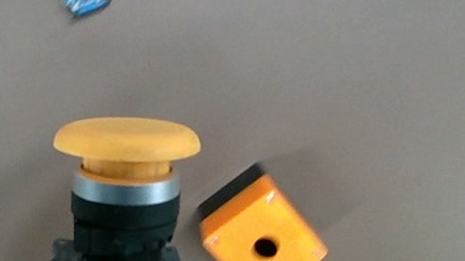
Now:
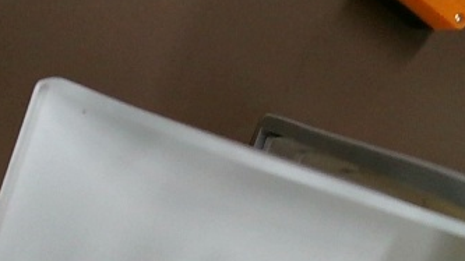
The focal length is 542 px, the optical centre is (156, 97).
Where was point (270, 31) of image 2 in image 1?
hidden
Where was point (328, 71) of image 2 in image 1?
out of view
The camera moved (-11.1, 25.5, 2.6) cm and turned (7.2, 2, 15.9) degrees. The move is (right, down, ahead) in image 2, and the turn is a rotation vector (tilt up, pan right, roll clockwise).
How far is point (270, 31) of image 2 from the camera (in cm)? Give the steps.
Same point in image 1: hidden, so can't triangulate
Estimated depth ~ 46.3 cm
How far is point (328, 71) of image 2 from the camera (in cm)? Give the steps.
Same point in image 1: out of view, so can't triangulate
Estimated depth ~ 47.2 cm
